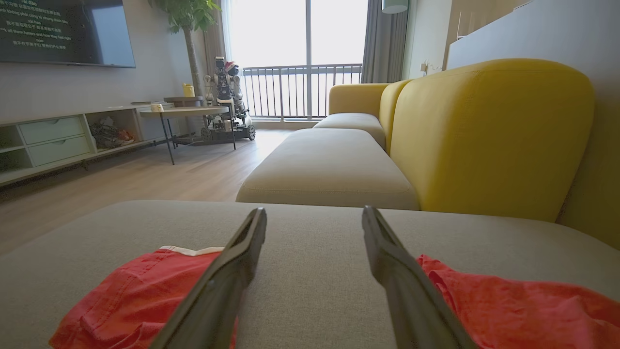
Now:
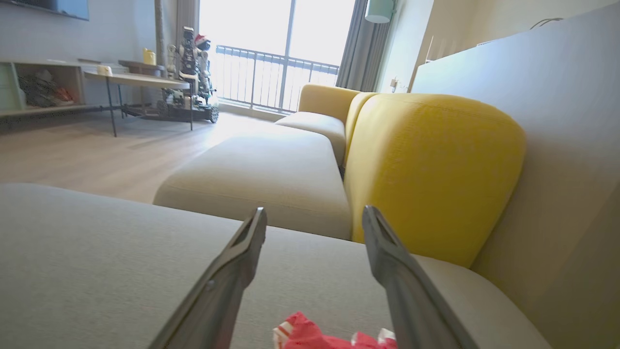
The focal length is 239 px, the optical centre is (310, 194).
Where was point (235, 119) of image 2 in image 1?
[270, 134]
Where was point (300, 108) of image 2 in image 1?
[330, 111]
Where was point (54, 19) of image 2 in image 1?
[106, 71]
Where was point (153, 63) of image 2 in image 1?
[192, 95]
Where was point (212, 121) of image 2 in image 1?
[250, 138]
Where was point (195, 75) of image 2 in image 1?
[231, 99]
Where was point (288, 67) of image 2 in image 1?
[312, 75]
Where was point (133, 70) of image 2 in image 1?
[177, 104]
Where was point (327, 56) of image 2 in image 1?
[348, 57]
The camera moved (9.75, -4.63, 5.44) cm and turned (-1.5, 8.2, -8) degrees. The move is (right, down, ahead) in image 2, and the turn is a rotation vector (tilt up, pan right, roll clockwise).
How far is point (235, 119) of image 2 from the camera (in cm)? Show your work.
Match in image 1: (270, 134)
Lens distortion: small
Corrected for the turn = (270, 134) rotated by (1.5, -8.2, 8) degrees = (243, 118)
Shift in x = 243 - 235 = 8 px, too small to triangulate
Depth by eye: about 341.2 cm
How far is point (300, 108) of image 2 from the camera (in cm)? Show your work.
Match in image 1: (330, 111)
Lens distortion: small
Corrected for the turn = (330, 111) rotated by (1.5, -8.2, 8) degrees = (308, 106)
Shift in x = 308 - 300 = 8 px, too small to triangulate
Depth by eye: about 289.2 cm
